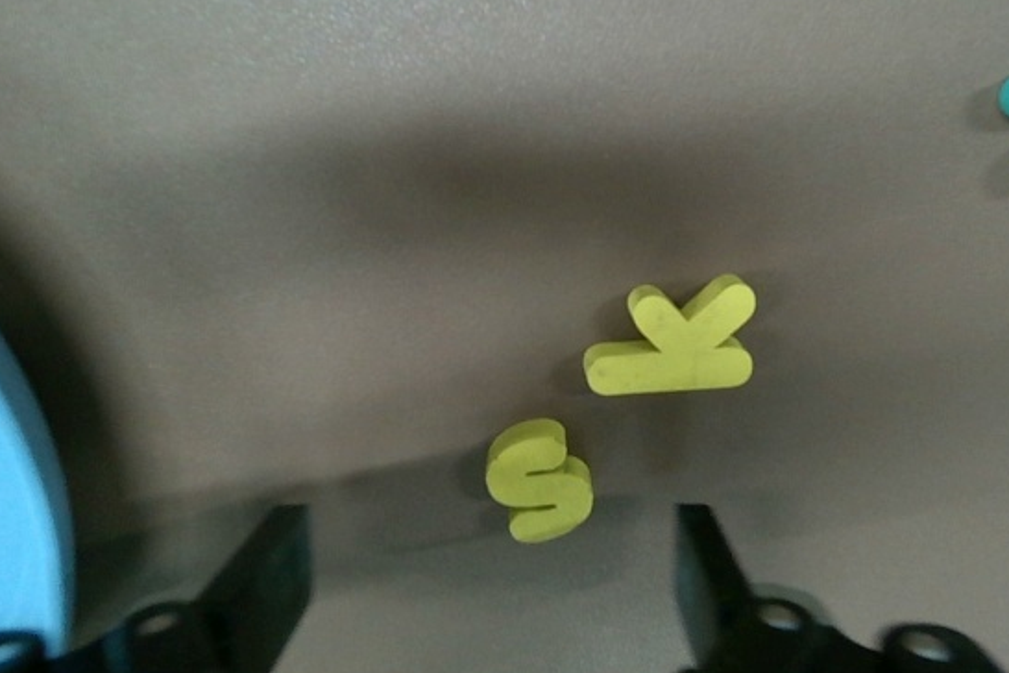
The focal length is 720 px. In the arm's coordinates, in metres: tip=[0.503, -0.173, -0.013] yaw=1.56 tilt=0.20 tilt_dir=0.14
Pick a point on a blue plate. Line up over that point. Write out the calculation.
Blue plate: at (4, 500)
Where the gripper would land: (493, 528)
Offset right in the image: about -0.090 m
Offset up in the image: about 0.026 m
Image right, in the arm's axes = (cos(yaw), sin(yaw)) = (cos(1.56), sin(1.56)) = (0.011, 1.000)
Image up, in the arm's axes = (-sin(yaw), cos(yaw)) = (-1.000, 0.011)
Move = offset right * image right + offset up * image up = -0.090 * (0.011, 1.000) + 0.026 * (-1.000, 0.011) = (-0.027, -0.090) m
Goal = tip + move = (0.503, -0.173) + (-0.027, -0.090) = (0.476, -0.263) m
Distance to move = sqrt((-0.027)^2 + (-0.090)^2) = 0.094 m
Already lined up (within 0.02 m)? 0.094 >= 0.02, so no
